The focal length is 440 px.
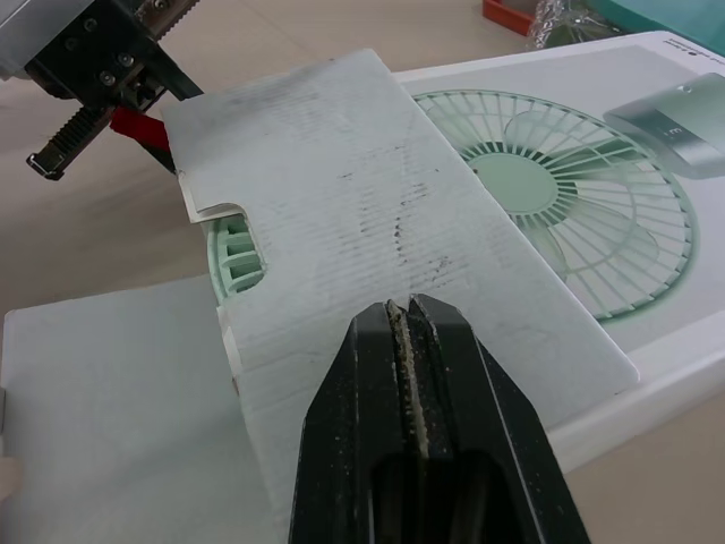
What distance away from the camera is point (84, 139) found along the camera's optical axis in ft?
0.604

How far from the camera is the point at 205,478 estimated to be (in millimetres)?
152

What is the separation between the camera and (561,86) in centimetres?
17.2

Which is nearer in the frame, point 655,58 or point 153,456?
point 153,456

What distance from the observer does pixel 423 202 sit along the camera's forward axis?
5.00 inches

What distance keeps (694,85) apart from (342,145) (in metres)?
0.148

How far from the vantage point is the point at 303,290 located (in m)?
0.109

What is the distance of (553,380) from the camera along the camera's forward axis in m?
0.095

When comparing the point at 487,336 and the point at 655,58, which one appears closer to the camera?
the point at 487,336

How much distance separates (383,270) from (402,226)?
1.6cm

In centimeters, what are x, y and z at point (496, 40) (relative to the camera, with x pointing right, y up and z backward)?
(11.7, 20.0, -37.9)

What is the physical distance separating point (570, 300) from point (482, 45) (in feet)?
1.099

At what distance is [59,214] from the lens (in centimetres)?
22.6

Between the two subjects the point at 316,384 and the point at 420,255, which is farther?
the point at 420,255

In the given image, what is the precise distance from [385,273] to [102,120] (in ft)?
0.460

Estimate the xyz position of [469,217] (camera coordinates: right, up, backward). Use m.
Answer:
(0.030, 0.016, -0.123)

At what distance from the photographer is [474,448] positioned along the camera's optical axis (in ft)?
0.186

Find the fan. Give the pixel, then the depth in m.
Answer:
(236, 252), 0.122 m
